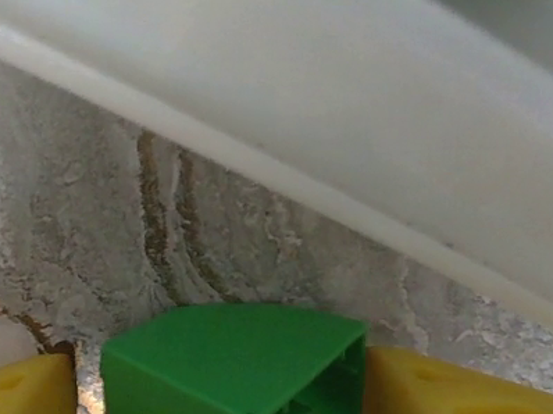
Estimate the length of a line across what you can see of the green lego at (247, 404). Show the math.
Physical size ≈ 3.9 cm
Edge pixels: (106, 404), (360, 404)
Size in the image = 360 − 106 = 254 px
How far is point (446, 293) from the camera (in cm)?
9.7
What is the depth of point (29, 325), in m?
0.092
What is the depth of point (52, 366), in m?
0.083
